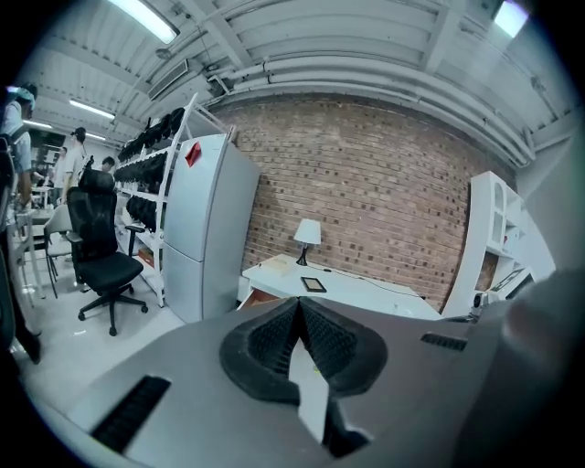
The drawer near column 258, row 296 appears at a camera distance of 0.812 meters.
Depth comparison of pixel column 176, row 173 and pixel column 303, row 153: the farther is pixel column 303, row 153.
The depth of pixel column 388, row 227 is 1.044 meters.
The depth of pixel column 261, row 122 is 1.298 meters.
In the real scene, pixel column 303, row 153 and the drawer near column 258, row 296 are separated by 1.263 meters, point to point.
The range from the camera to pixel column 389, row 187 is 1.024 meters.
Along the camera's viewing axis, pixel column 313, row 287 is 0.712 meters out.
The distance from pixel column 216, row 113 to pixel column 389, row 187 is 2.411 meters.
